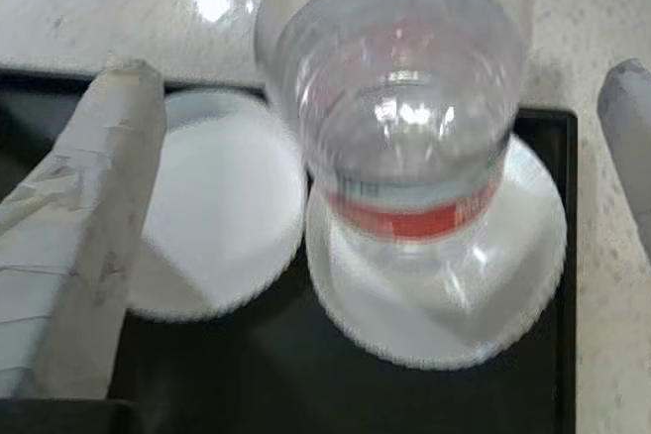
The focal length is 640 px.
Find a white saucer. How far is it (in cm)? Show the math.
Pixel: (436, 307)
Endpoints: (318, 296), (565, 232)
Size in the image = sqrt((565 - 318)^2 + (296 - 232)^2) = 255 px
Actual size ≈ 9.9 cm
Depth = focal length * actual size / size in the image = 640 * 9.9 / 255 = 24.8 cm
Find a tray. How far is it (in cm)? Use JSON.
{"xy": [252, 384], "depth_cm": 24.8}
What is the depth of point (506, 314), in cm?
23.6
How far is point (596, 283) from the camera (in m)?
0.25
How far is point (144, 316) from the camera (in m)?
0.26
